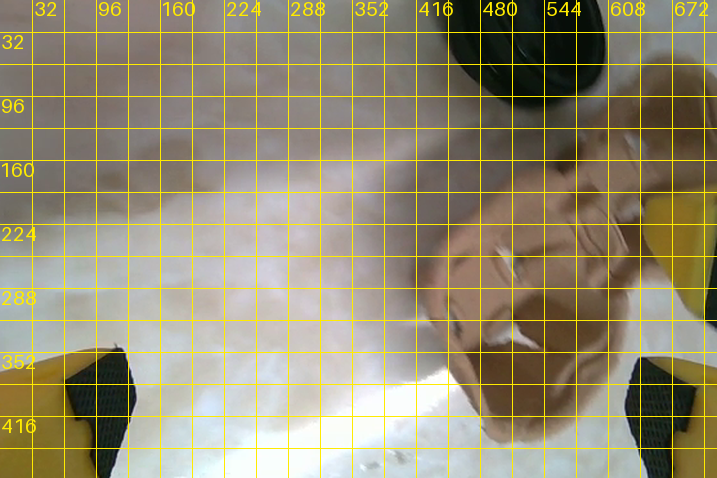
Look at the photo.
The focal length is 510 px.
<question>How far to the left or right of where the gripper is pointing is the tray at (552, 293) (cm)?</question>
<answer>The off-center distance of the tray at (552, 293) from the gripper centerline is 8.9 centimetres right.</answer>
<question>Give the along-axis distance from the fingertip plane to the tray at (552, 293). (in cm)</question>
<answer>The along-axis distance from the fingertips to the tray at (552, 293) works out to 14.3 centimetres.</answer>
